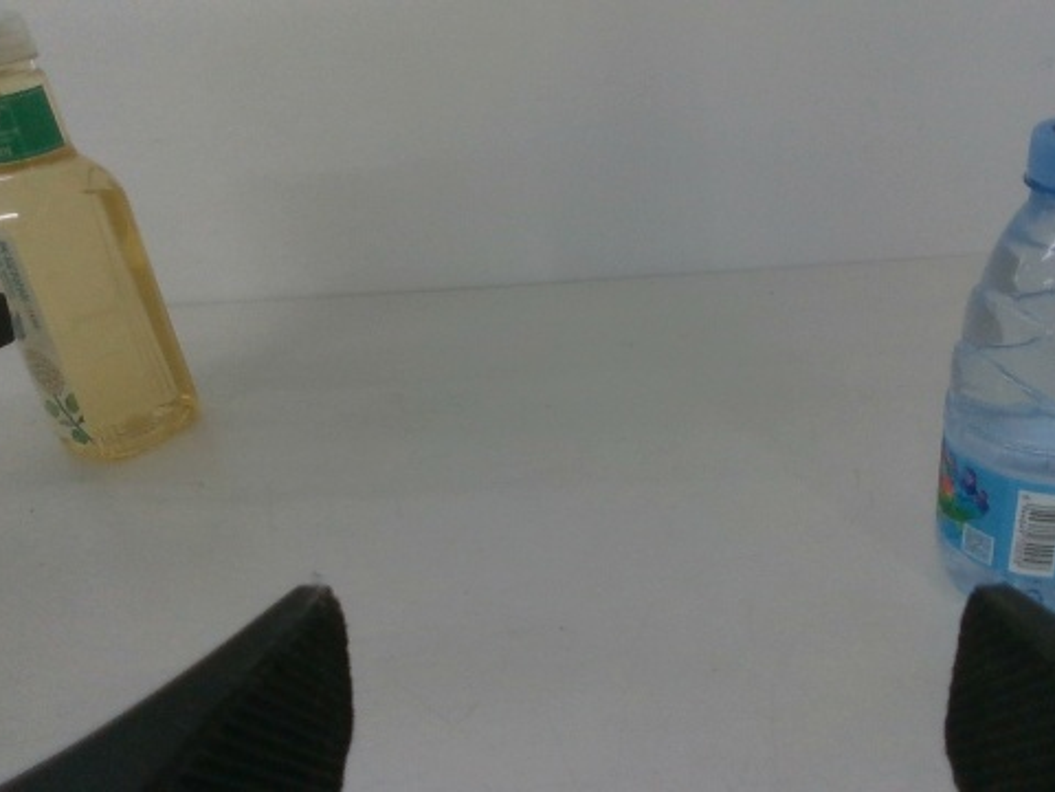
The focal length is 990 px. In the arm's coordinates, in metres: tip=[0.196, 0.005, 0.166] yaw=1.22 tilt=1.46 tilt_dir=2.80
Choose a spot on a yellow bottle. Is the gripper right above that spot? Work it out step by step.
Yellow bottle: pixel (82, 287)
Spot straight below the gripper: below the picture
Gap right in the picture ≈ -0.247 m
Gap up in the picture ≈ 0.339 m
Picture right, in the arm's axes = (cos(yaw), sin(yaw)) = (cos(1.22), sin(1.22)) = (0.344, 0.939)
Picture up, in the arm's axes = (-sin(yaw), cos(yaw)) = (-0.939, 0.344)
Move = gap right × picture right + gap up × picture up = -0.247 × (0.344, 0.939) + 0.339 × (-0.939, 0.344) = (-0.403, -0.115) m
New position = tip + move = (0.196, 0.005) + (-0.403, -0.115) = (-0.207, -0.110) m
Length of the move = √((-0.403)² + (-0.115)²) = 0.419 m
Lined up (within 0.02 m)? 0.419 ≥ 0.02, so no
